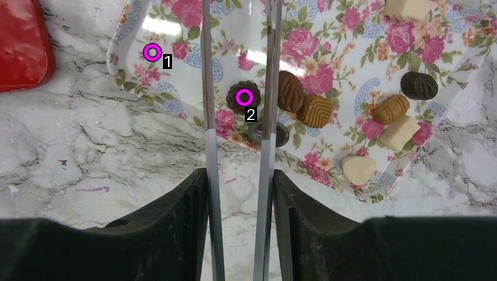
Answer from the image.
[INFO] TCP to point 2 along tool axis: 80 mm
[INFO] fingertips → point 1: 122 mm
